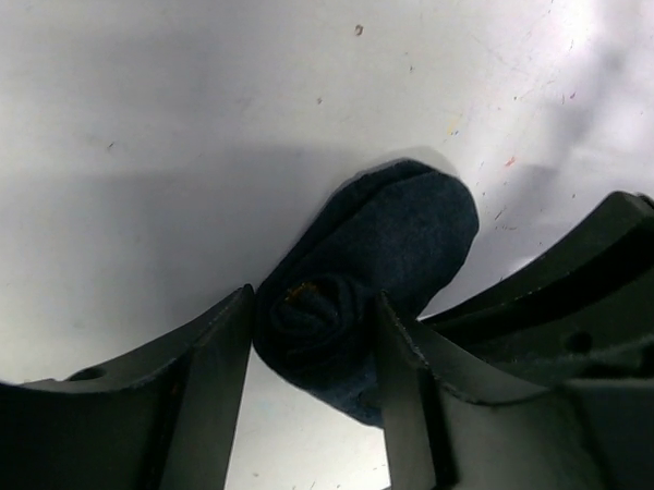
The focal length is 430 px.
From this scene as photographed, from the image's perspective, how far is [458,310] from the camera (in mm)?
172

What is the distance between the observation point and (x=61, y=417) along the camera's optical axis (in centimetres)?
4.7

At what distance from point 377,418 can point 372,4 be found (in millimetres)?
150

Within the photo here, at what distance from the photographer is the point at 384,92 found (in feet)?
0.46

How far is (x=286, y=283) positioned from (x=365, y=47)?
0.08 metres

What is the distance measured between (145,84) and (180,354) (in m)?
0.07

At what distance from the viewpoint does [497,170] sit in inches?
7.48

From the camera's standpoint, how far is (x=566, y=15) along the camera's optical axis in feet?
0.54

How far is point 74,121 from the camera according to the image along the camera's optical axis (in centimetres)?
9.9

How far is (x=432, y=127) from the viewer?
0.16 meters

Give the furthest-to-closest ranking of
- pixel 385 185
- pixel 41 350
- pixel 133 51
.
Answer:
pixel 385 185, pixel 41 350, pixel 133 51

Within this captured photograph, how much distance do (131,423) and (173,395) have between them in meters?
0.02

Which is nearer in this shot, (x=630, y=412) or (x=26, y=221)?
(x=630, y=412)

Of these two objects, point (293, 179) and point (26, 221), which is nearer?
point (26, 221)

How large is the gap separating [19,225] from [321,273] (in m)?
0.09

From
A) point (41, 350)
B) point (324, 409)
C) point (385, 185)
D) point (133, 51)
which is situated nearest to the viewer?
point (133, 51)

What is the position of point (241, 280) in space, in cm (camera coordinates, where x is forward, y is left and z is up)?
(14.7, 2.9, -1.2)

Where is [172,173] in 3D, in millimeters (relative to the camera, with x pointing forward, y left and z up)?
(117, 42, 20)

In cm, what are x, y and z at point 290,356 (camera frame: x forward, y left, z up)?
(15.0, 1.3, -3.9)

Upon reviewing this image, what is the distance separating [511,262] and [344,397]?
0.13 m

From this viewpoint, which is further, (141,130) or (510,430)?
(141,130)

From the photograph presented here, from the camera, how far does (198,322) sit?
10.7 cm

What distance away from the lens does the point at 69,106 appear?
0.317 feet
